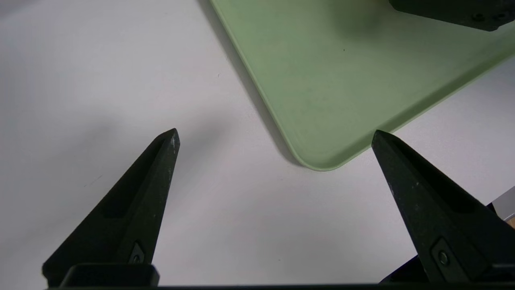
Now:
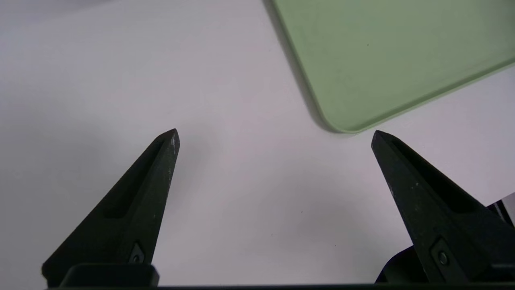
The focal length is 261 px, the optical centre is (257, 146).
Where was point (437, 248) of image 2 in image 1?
on the gripper
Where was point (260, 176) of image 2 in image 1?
[225, 231]
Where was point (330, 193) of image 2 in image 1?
[308, 235]
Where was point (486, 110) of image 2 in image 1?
[477, 111]
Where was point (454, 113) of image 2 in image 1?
[443, 120]
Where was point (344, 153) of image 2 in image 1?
[321, 187]
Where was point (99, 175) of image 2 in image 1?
[23, 267]
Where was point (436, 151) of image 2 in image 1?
hidden
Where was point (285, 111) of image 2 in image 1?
[246, 151]
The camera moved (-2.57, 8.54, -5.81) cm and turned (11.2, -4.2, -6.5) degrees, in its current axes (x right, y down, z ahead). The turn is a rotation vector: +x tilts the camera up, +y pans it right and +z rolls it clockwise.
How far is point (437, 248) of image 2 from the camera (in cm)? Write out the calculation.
In image 1: it moves with the camera, so can't triangulate
Depth ≈ 8.0 cm
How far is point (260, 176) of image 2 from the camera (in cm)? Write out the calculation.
In image 1: (225, 231)
Lens distortion: small
Corrected for the turn = (225, 231) rotated by (-11.2, 4.2, 6.5) degrees = (229, 287)
Disparity in y = 287 - 176 = 111 px
Pixels from centre = 287 - 146 = 141 px
Depth = (focal length · move down - pixels from centre · move ahead) / disparity = (261 · 8.54 - 141 · (-5.81)) / 111 = (2228.94 - (-819.21)) / 111 = 3048.15 / 111 = 27.5 cm
